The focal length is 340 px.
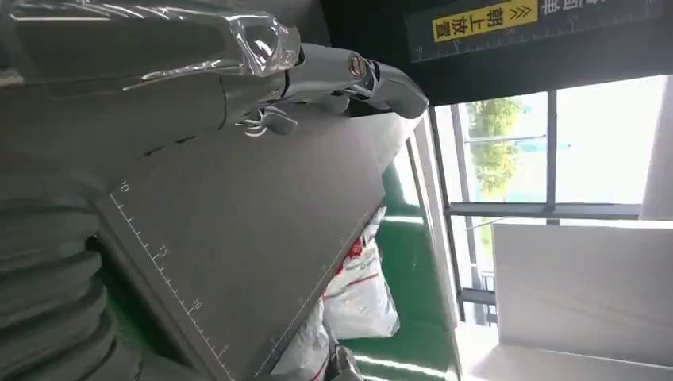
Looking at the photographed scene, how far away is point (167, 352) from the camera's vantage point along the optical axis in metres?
0.235

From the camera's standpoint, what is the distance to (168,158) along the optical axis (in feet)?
0.754

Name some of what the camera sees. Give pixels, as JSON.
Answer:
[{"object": "parcel", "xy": [360, 294]}, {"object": "plate", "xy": [238, 230]}]

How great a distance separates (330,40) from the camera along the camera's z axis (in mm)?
399
